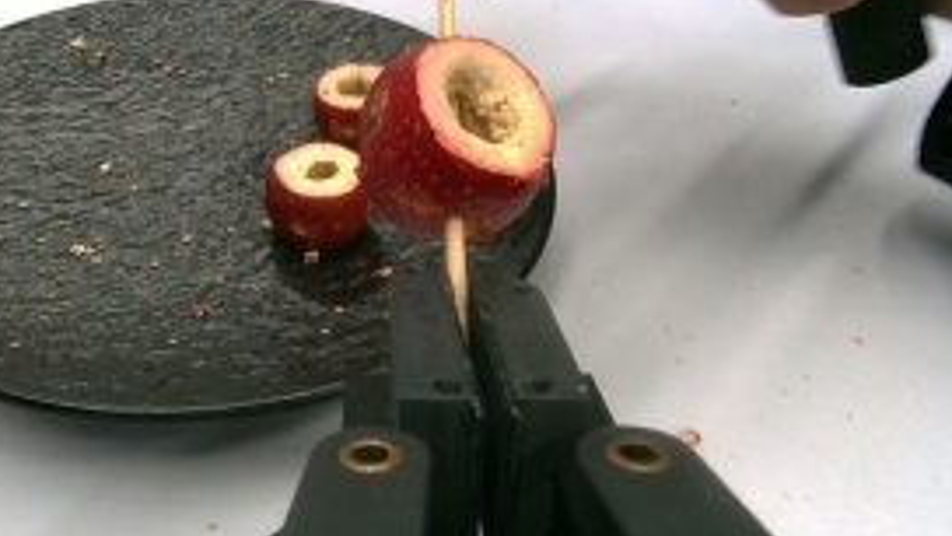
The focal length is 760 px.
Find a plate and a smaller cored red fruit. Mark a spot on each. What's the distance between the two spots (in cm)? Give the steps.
Plate: at (54, 257), depth: about 20.4 cm
Smaller cored red fruit: at (313, 194), depth: about 20.6 cm
Offset in the image plane: about 7.2 cm
Depth offset = 20.6 - 20.4 = 0.2 cm
Distance = sqrt(offset in the image plane^2 + depth offset^2) = sqrt(7.2^2 + 0.2^2) = 7.2 cm
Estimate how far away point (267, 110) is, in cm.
26.7
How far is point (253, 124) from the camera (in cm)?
26.1
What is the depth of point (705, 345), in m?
0.217
